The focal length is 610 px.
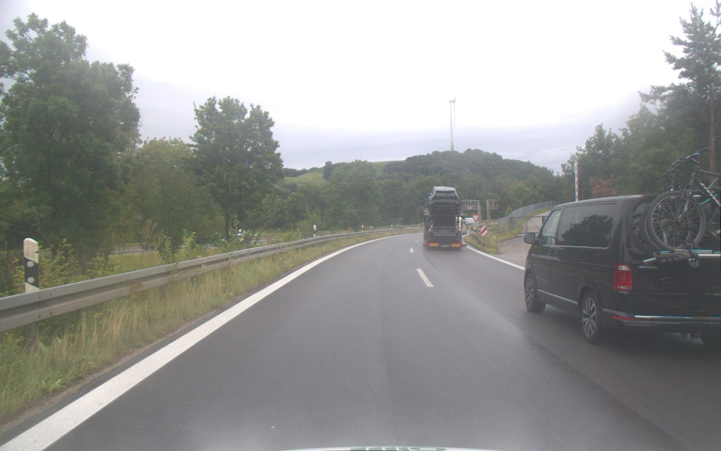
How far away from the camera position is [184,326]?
8.70 m

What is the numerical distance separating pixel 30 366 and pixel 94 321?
1.42m

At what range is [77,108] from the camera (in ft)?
85.6

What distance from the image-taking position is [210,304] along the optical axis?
1042 centimetres

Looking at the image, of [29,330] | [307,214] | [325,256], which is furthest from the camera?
[307,214]

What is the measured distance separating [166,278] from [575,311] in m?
6.47

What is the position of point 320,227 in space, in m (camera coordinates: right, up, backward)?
(-2.43, -0.30, -32.46)

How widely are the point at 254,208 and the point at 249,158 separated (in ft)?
12.5

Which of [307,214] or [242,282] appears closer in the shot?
[242,282]

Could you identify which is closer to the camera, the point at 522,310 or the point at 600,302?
the point at 600,302

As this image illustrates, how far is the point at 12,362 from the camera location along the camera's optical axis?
5.36 metres

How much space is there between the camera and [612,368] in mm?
6664

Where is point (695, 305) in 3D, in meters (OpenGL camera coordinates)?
(3.49, -0.84, -6.42)

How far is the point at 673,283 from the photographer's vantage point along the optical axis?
6449 millimetres

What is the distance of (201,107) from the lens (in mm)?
37368

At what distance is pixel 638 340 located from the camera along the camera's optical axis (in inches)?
263

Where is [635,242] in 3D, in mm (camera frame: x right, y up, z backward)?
(2888, -210, -6496)

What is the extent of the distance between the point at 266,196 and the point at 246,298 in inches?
992

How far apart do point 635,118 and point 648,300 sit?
257 ft

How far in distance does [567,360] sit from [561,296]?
2.74 meters

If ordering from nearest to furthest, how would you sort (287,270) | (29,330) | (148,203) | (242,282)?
(29,330) < (242,282) < (287,270) < (148,203)

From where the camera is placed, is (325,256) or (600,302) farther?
(325,256)

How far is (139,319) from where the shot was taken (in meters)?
8.10
